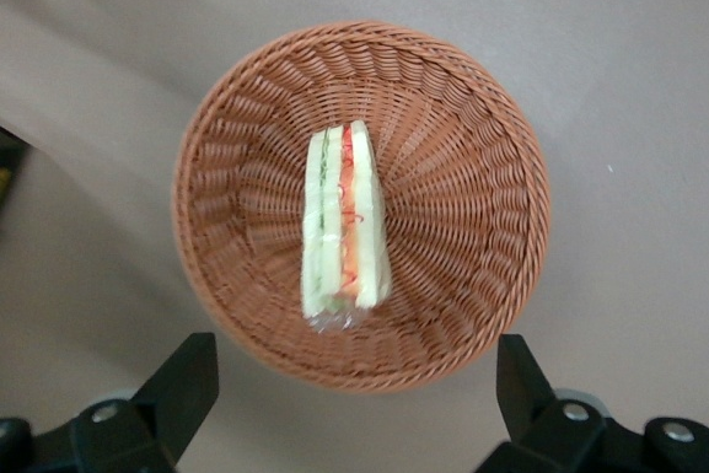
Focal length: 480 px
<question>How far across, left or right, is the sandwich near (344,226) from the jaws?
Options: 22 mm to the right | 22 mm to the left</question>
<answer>22 mm to the left</answer>
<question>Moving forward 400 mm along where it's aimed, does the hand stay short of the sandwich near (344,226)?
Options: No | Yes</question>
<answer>No</answer>
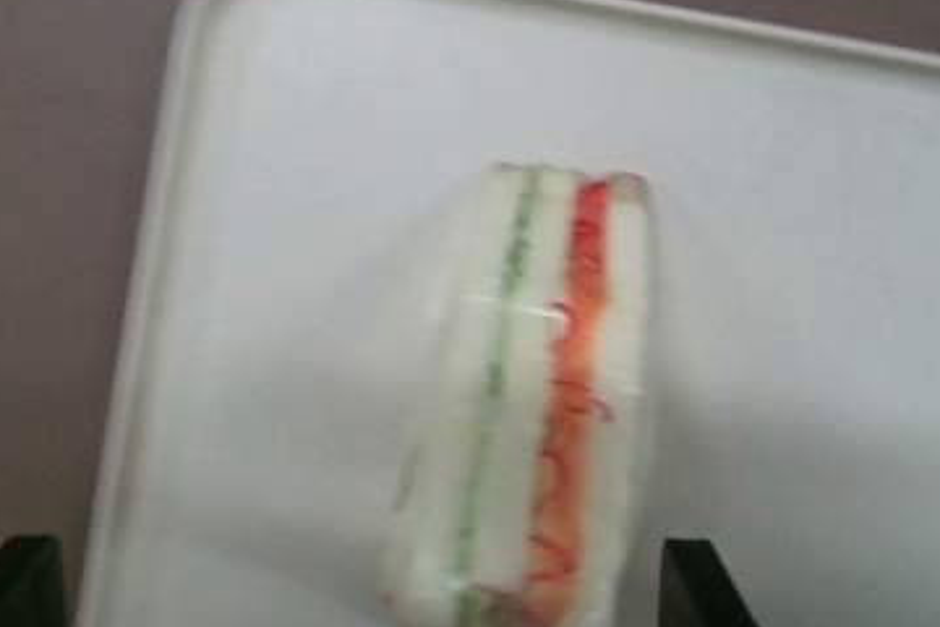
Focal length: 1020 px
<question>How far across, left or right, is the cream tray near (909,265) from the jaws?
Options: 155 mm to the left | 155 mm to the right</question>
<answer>155 mm to the right</answer>
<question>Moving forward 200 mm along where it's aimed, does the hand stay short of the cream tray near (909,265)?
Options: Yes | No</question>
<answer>No</answer>
